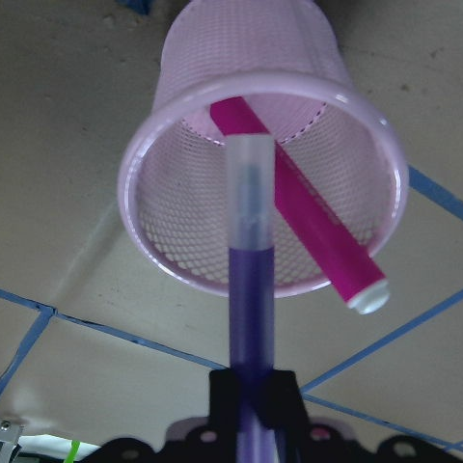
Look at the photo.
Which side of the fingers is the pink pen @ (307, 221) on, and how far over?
It comes to 16 millimetres right.
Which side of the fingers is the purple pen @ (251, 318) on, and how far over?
It comes to 3 millimetres left.
